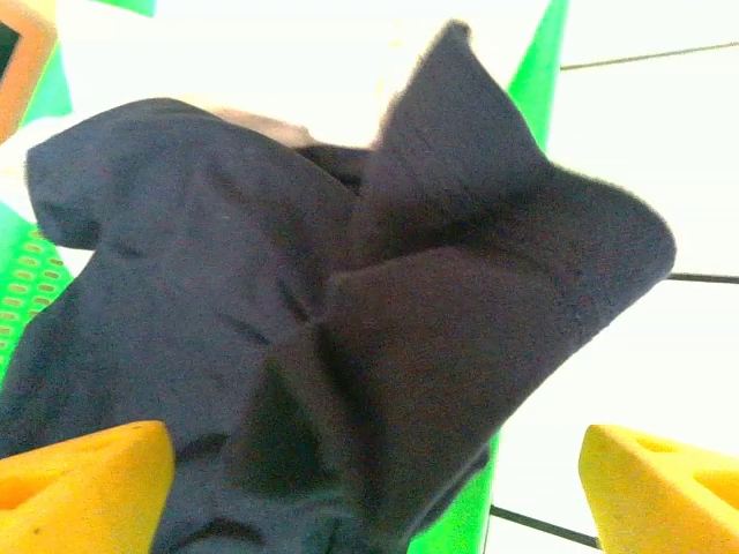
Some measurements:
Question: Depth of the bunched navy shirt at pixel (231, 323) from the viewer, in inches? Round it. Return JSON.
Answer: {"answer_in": 7}

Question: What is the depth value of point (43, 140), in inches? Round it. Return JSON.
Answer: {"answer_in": 8}

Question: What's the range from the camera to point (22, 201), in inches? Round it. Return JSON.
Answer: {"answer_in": 8}

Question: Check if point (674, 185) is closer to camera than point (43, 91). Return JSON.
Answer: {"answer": true}

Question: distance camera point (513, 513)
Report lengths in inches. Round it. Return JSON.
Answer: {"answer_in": 7}

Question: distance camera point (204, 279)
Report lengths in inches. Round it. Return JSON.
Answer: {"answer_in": 7}

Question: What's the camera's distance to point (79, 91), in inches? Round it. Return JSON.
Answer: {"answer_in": 9}

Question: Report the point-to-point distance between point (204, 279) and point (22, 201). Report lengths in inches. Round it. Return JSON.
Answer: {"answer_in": 4}

